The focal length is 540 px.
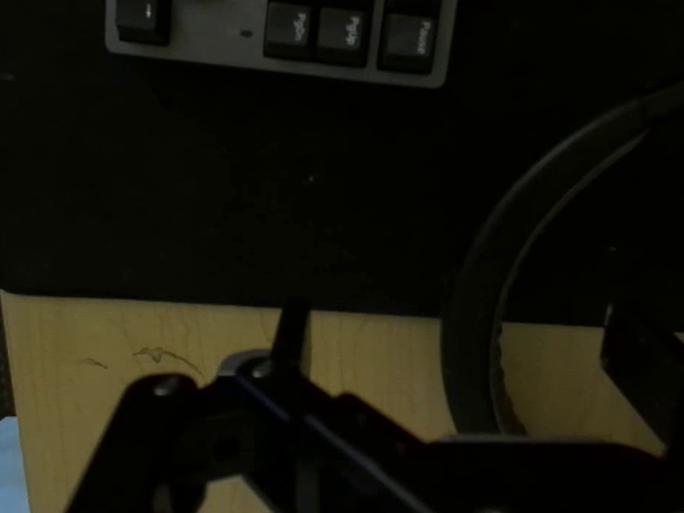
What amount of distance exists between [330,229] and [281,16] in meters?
0.089

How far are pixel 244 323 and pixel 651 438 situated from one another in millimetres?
202

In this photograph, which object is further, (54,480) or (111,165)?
(54,480)

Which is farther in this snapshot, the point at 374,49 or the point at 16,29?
the point at 16,29

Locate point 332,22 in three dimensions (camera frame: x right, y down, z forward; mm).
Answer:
(-3, -84, 194)

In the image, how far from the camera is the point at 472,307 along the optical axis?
199 mm

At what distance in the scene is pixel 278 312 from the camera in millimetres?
252

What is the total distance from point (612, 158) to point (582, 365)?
10.8 centimetres

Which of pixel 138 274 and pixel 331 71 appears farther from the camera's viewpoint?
pixel 138 274

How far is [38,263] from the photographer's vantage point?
0.252 meters

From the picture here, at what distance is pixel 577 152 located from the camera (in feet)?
0.604

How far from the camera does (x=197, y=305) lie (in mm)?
254

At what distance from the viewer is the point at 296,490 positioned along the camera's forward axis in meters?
0.099

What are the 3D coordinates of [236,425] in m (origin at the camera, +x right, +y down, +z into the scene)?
(-0.022, 0.035, 0.113)

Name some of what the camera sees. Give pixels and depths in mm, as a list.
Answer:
- headband (479, 313): 200 mm

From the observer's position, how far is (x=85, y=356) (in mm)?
264

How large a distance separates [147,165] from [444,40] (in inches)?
5.33

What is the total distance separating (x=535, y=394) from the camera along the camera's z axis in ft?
0.832
